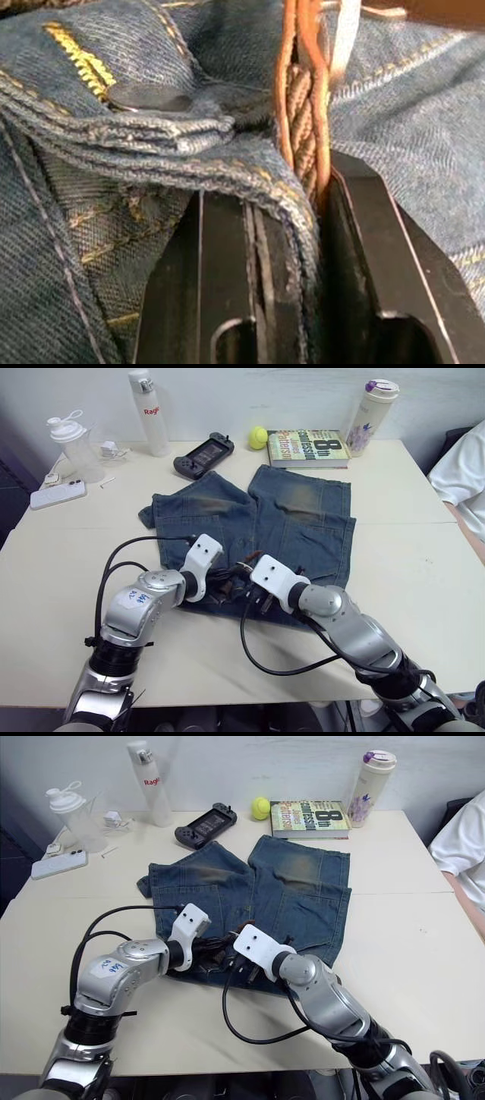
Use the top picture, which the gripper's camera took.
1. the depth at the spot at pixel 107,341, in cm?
Its depth is about 8.9 cm.
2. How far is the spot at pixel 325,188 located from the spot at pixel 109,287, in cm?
It comes to 4.5 cm.
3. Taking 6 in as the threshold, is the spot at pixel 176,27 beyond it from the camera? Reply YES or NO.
NO
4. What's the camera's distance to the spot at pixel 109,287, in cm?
I'd estimate 9.3 cm.
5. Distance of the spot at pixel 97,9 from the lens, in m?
0.102 m from the camera.
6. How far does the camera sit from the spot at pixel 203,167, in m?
0.072 m, roughly.
